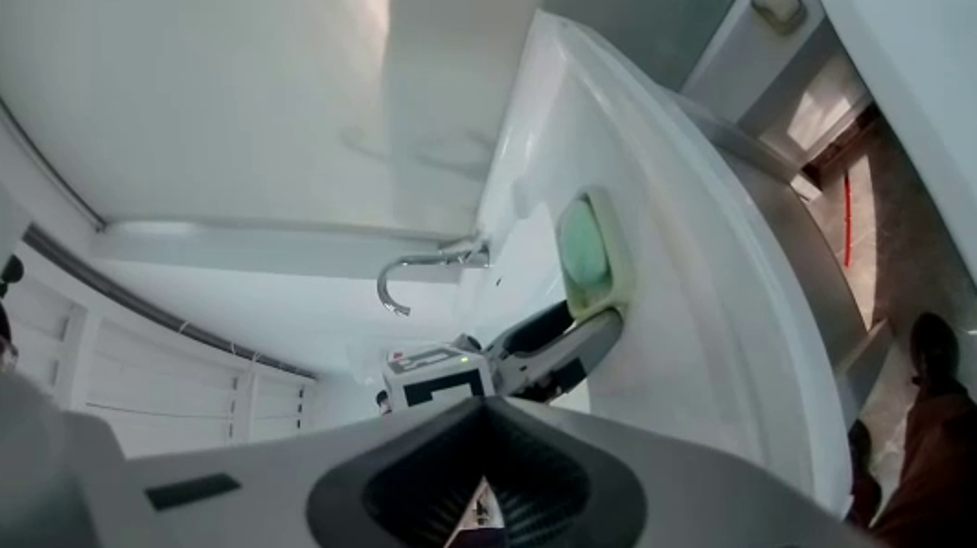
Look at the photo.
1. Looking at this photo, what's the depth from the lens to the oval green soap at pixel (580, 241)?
26.0 centimeters from the camera.
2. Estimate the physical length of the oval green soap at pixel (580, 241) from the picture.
Around 8.1 centimeters, longest side.
